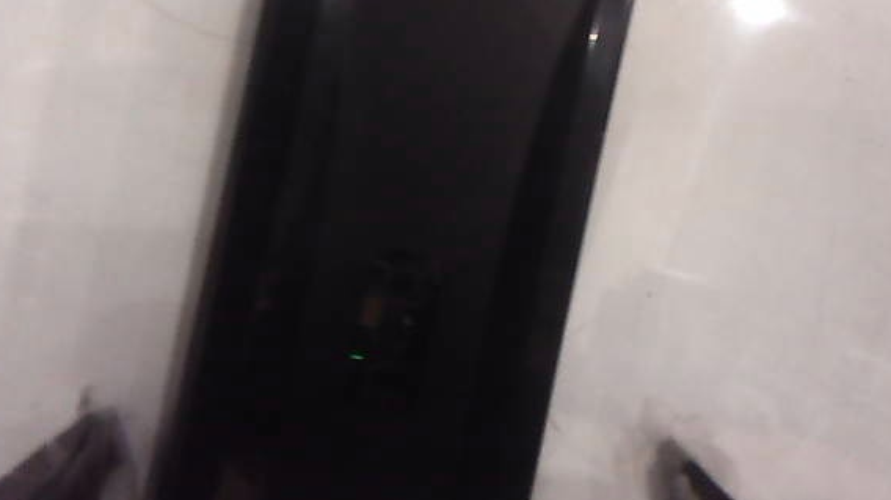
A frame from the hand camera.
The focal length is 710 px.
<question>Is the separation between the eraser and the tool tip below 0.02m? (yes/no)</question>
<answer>no</answer>
